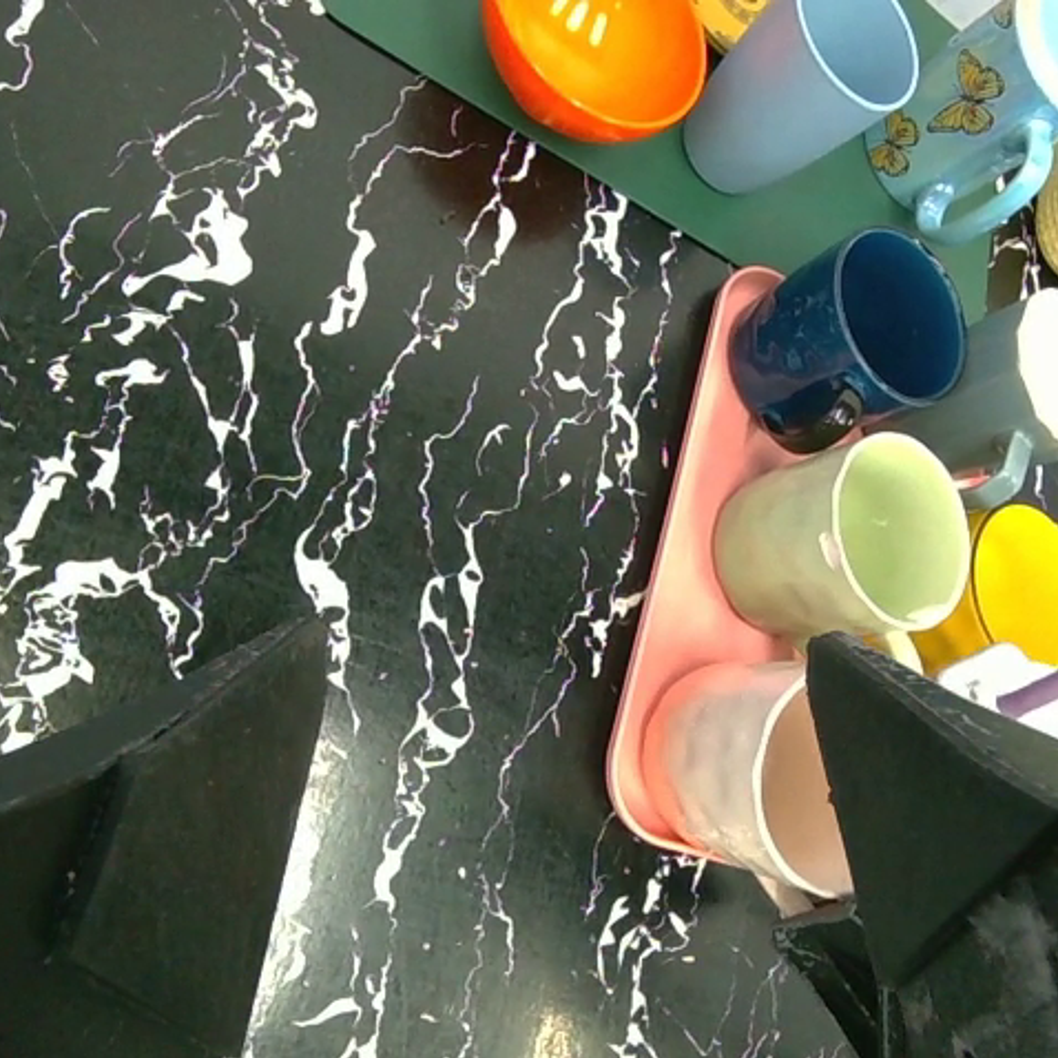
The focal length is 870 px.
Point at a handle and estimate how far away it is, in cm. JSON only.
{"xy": [1005, 481], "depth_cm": 40.1}
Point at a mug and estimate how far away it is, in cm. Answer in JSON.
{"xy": [1019, 78], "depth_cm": 46.3}
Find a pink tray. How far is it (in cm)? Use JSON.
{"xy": [691, 629], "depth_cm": 41.7}
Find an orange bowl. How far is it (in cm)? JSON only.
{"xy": [607, 71], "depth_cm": 41.3}
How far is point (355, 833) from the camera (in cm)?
32.9
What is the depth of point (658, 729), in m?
0.385
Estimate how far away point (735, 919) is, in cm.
40.7
